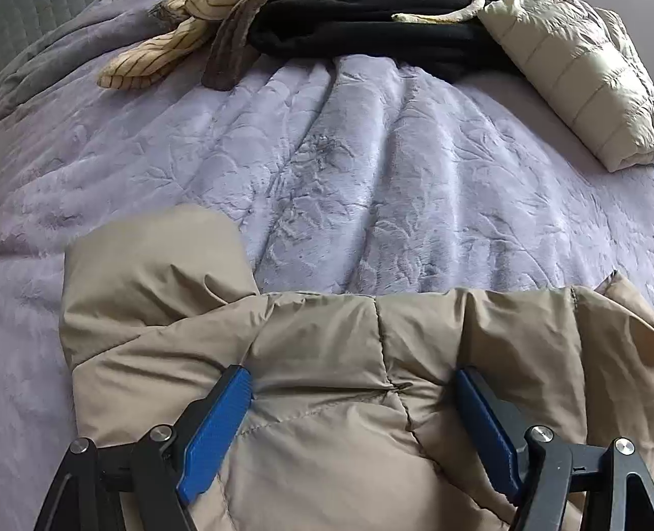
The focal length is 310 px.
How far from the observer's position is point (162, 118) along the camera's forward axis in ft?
0.973

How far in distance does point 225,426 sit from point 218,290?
0.070 metres

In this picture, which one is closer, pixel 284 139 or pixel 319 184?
pixel 319 184

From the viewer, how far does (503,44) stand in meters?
0.272

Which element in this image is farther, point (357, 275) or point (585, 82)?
point (585, 82)

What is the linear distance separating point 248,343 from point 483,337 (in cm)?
9.7

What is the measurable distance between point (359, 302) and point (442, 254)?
0.068 meters

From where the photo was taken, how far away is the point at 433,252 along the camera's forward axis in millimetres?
165

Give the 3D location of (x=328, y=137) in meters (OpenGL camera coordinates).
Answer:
(0.000, 0.104, -0.240)

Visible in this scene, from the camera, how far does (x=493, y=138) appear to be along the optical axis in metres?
0.241

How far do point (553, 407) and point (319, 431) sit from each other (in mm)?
92

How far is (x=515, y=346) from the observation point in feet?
0.335

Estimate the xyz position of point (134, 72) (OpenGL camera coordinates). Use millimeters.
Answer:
(-257, 254, -295)

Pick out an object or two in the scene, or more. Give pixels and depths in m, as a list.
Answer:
- black folded garment (361, 31): 0.269 m
- folded beige puffer jacket (580, 72): 0.224 m
- tan padded jacket (330, 448): 0.099 m
- lavender plush bedspread (376, 168): 0.210 m

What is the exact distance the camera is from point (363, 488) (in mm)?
87

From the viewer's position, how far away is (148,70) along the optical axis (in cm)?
30.1

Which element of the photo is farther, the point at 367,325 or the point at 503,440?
the point at 367,325

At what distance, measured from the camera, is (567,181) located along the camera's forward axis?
218mm
